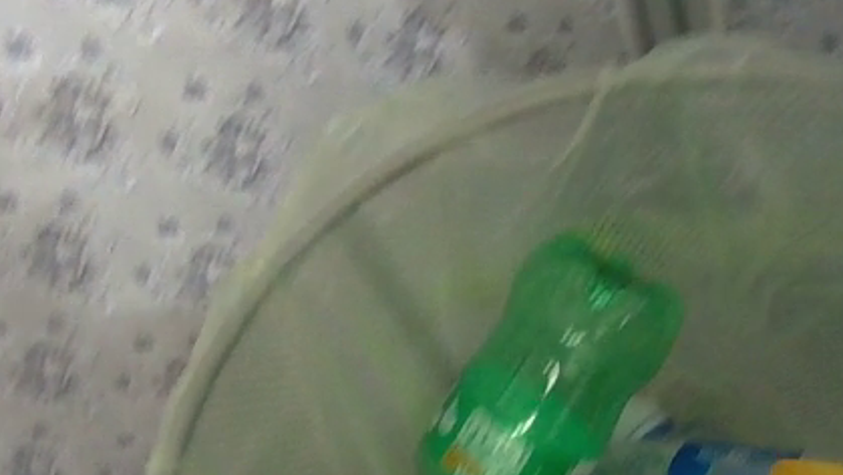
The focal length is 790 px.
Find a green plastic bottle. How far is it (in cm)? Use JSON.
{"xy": [588, 329], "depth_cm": 28.3}
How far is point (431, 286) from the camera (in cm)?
30.8
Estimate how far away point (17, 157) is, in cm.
39.9
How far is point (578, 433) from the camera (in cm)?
28.4
